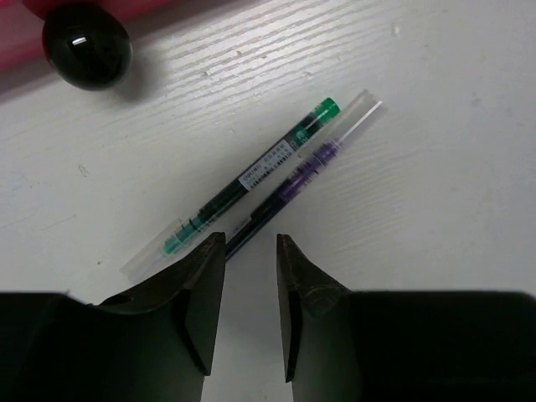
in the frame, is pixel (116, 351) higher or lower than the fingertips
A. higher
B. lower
B.

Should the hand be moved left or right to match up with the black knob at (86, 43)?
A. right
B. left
B.

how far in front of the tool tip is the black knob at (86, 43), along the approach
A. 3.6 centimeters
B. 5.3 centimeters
A.

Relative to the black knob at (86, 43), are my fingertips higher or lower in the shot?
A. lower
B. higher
A.

